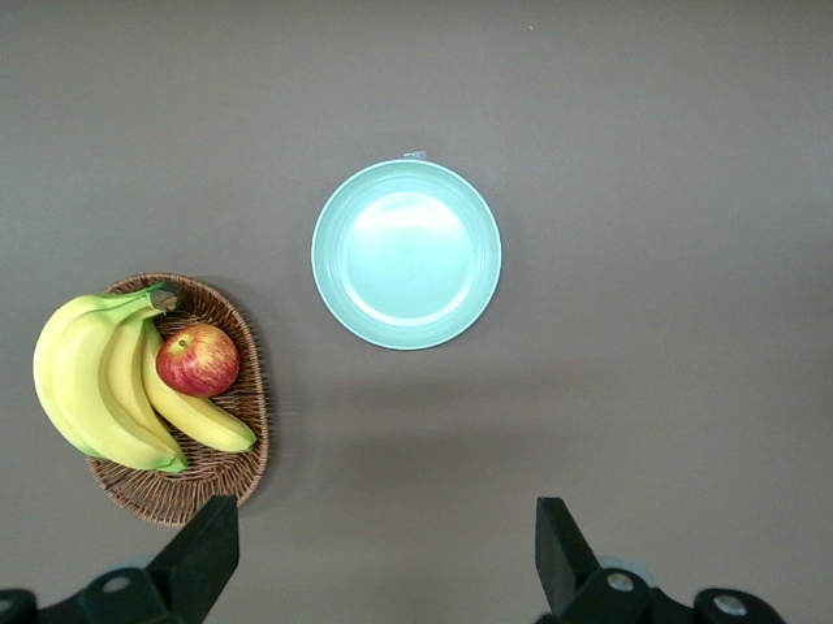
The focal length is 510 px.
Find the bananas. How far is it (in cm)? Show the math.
Position in the image: (102, 384)
Edges: (81, 296), (175, 471)
Size in pixels = √((175 − 81)² + (471 − 296)²) = 199 px
Physical size ≈ 19.7 cm
Depth = focal length × physical size / size in pixels = 510 × 19.7 / 199 = 50.5 cm
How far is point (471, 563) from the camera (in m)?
0.582
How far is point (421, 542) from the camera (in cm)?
58.1
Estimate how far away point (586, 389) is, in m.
0.560
